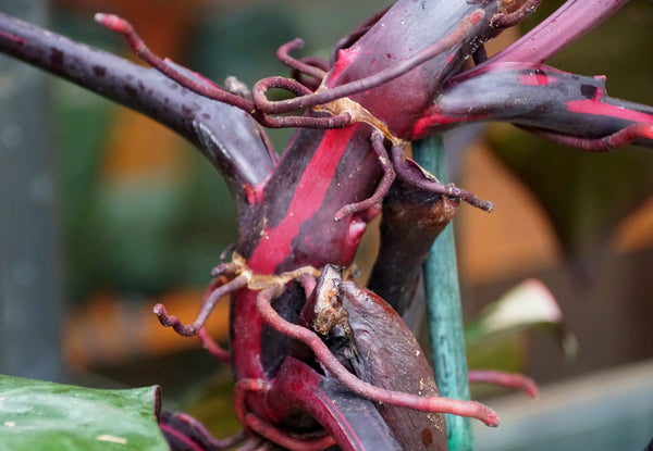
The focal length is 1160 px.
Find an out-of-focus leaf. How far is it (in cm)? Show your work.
Location: (518, 318)
Opposite edges: (465, 328), (561, 311)
Size in pixels = √((561 − 465)² + (328 − 311)²) = 97 px
True size ≈ 3.4 cm
Distance = focal length × true size ÷ size in pixels = 1160 × 3.4 ÷ 97 = 40.7 cm
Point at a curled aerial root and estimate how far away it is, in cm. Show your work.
Location: (219, 91)
Opposite edges: (95, 17), (343, 126)
Size in pixels = √((343 − 95)² + (126 − 17)²) = 271 px
True size ≈ 5.3 cm
Distance = focal length × true size ÷ size in pixels = 1160 × 5.3 ÷ 271 = 22.7 cm
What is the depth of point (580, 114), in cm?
26.2
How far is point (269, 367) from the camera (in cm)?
27.6
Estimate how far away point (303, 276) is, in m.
0.261
